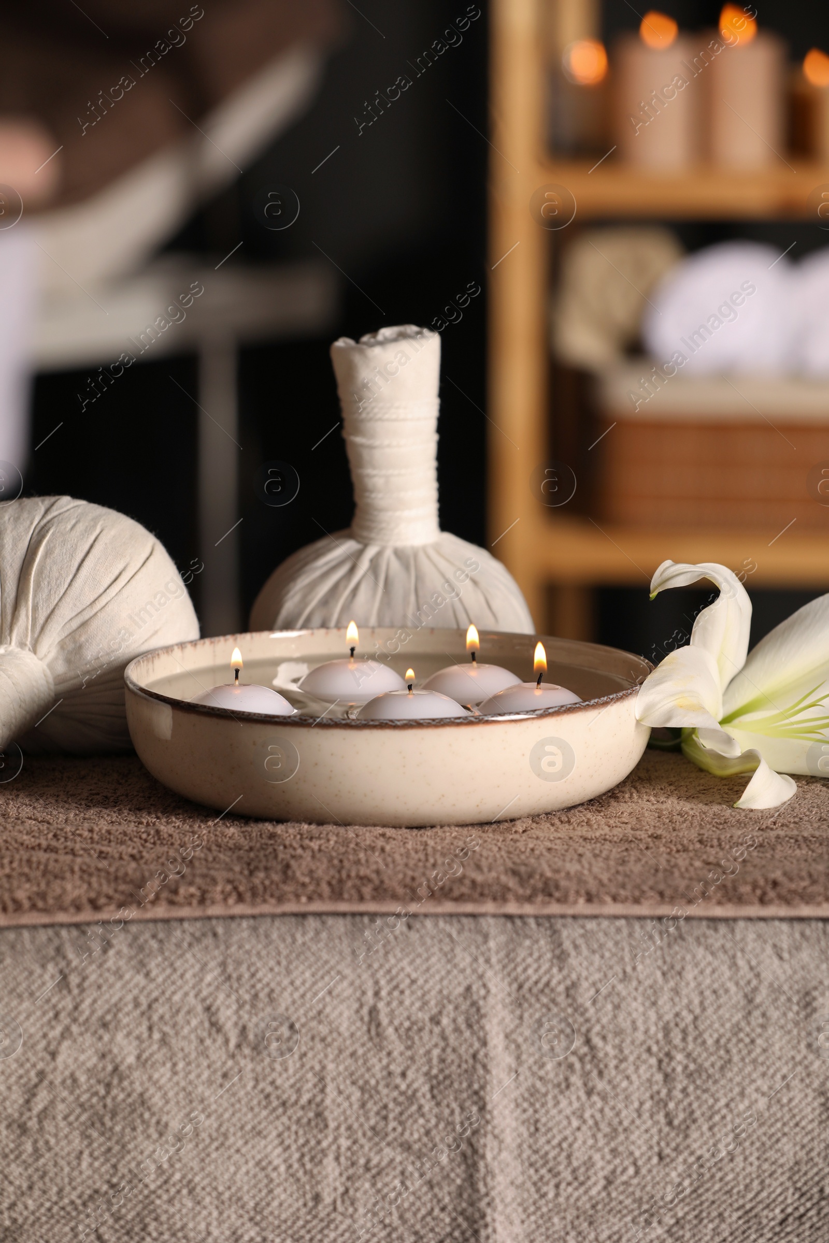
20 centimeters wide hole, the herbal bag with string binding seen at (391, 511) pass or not yes
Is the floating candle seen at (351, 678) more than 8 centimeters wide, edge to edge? no
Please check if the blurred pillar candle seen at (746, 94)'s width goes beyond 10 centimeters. no
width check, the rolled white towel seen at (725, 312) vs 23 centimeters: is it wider no
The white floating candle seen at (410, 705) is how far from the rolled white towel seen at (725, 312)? around 87.9 centimeters
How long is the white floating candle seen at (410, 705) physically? around 4.0 centimeters
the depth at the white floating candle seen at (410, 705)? around 70.1 centimeters
